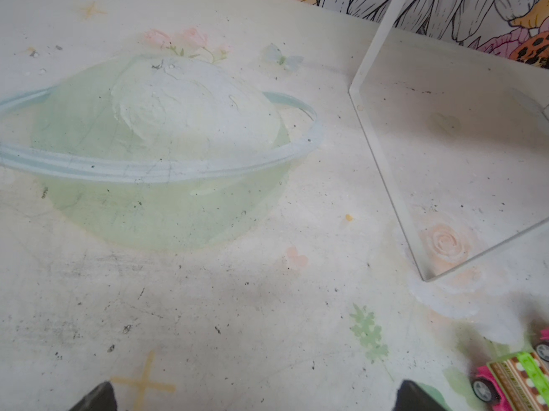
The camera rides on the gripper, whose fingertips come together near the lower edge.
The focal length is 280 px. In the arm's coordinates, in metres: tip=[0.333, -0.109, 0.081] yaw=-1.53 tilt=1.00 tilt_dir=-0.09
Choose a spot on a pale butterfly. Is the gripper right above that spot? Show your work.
Pale butterfly: at (272, 55)
Where the gripper would land: (230, 407)
Offset right in the image ≈ 0.032 m
Offset up in the image ≈ 0.310 m
Image right, in the arm's axes = (cos(yaw), sin(yaw)) = (cos(-1.53), sin(-1.53)) = (0.041, -0.999)
Image up, in the arm's axes = (-sin(yaw), cos(yaw)) = (0.999, 0.041)
Move = offset right × image right + offset up × image up = 0.032 × (0.041, -0.999) + 0.310 × (0.999, 0.041) = (0.311, -0.019) m
Goal = tip + move = (0.333, -0.109) + (0.311, -0.019) = (0.644, -0.128) m
Length of the move = √(0.311² + (-0.019)²) = 0.312 m
Lined up (within 0.02 m)? 0.312 ≥ 0.02, so no
